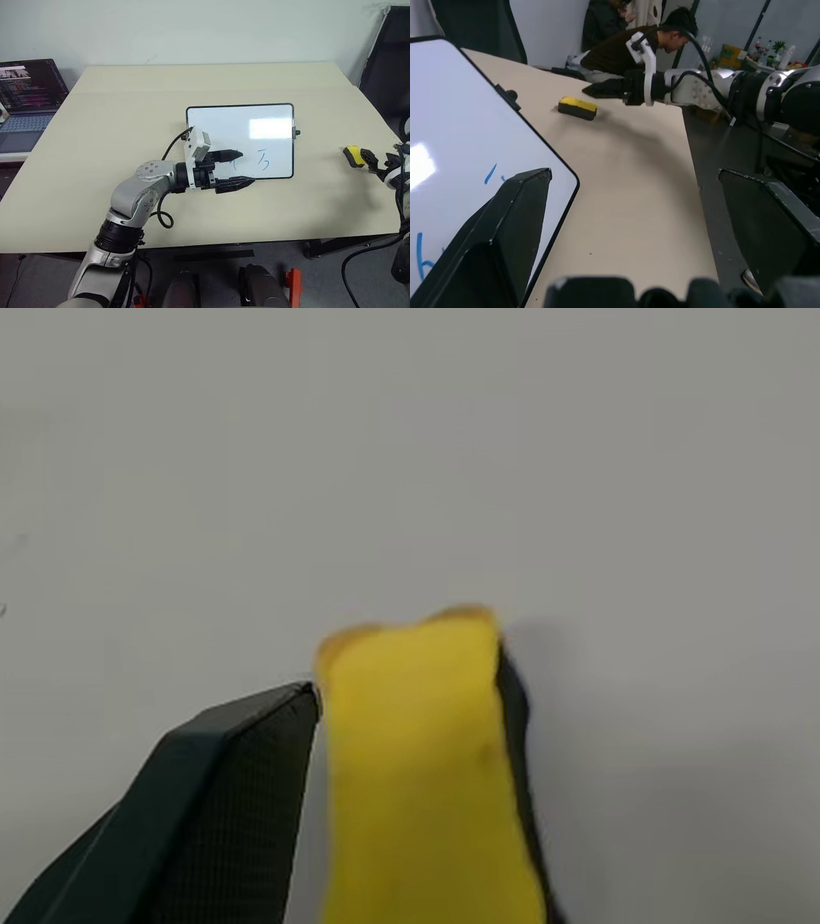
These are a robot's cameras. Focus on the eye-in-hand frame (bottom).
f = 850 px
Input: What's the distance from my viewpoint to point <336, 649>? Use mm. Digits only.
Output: 158
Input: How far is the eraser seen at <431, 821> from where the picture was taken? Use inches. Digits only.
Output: 5.2
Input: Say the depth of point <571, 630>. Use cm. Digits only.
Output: 17.5
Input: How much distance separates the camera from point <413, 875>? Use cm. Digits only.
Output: 12.9
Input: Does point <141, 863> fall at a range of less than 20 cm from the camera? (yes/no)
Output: yes
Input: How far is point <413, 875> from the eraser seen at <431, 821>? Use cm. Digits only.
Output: 0.9
